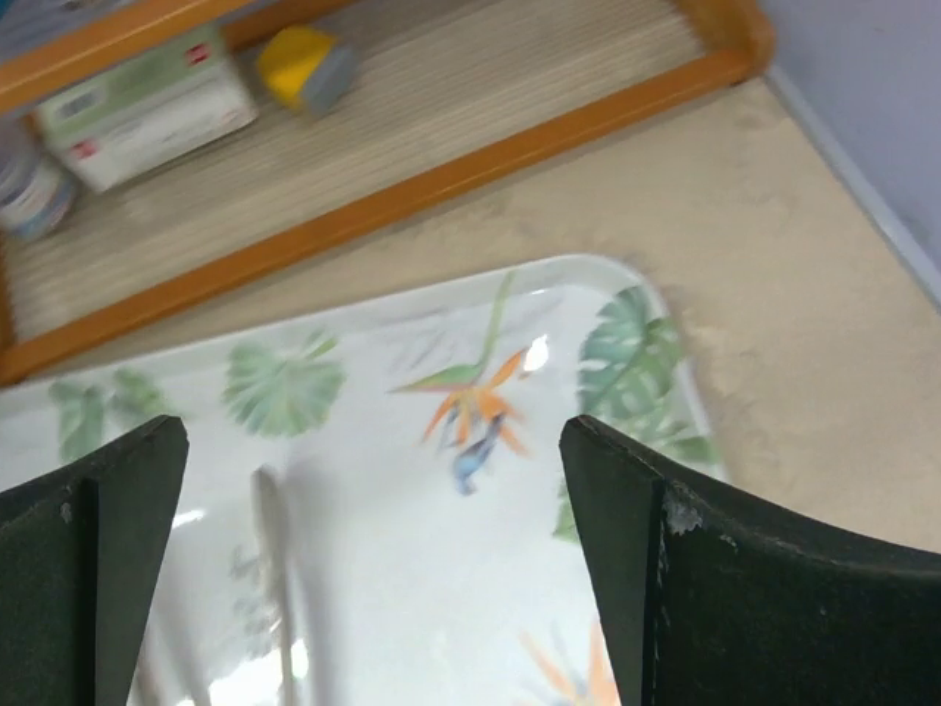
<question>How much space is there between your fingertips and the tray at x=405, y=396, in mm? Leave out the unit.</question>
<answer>198</answer>
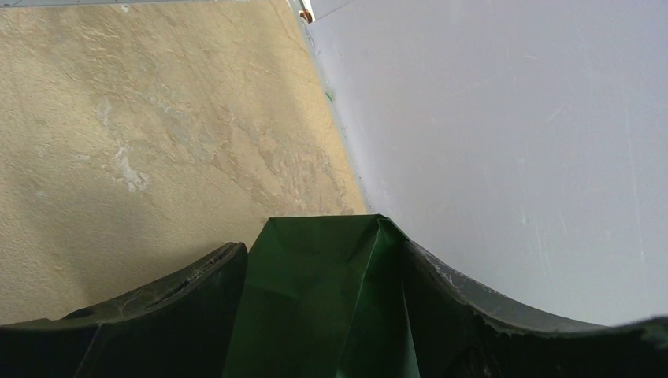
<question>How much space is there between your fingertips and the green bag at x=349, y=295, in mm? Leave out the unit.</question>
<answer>28</answer>
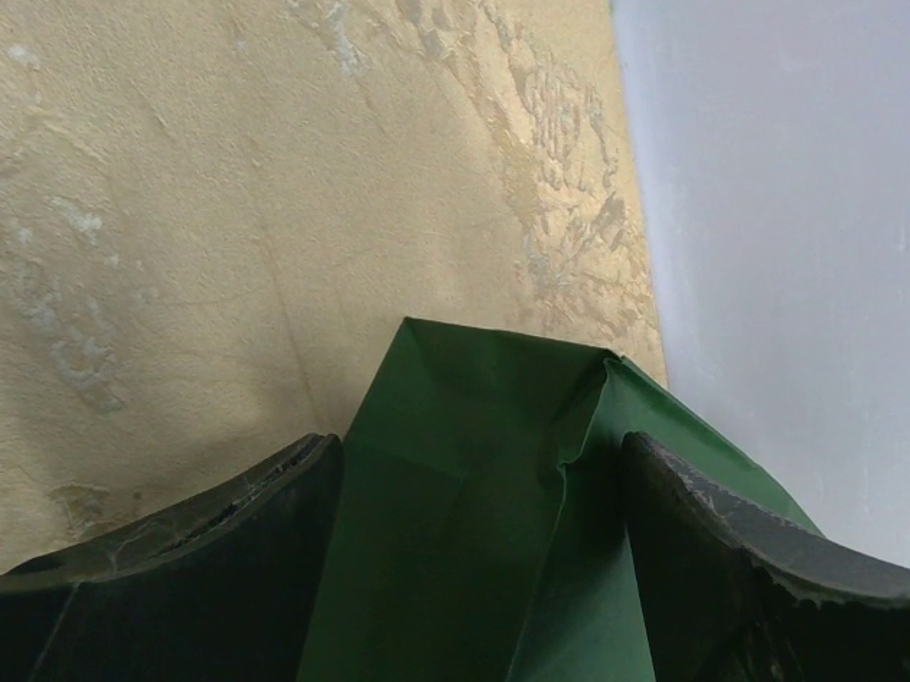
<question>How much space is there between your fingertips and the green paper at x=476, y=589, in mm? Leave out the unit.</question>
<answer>33</answer>
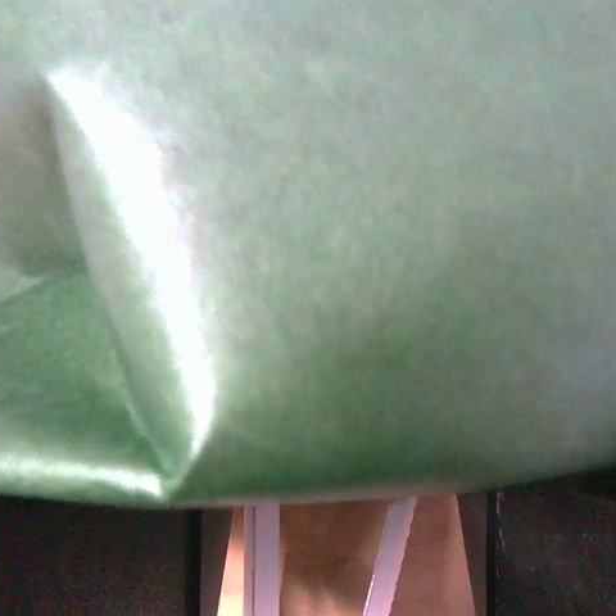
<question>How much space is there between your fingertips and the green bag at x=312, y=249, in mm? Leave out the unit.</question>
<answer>94</answer>
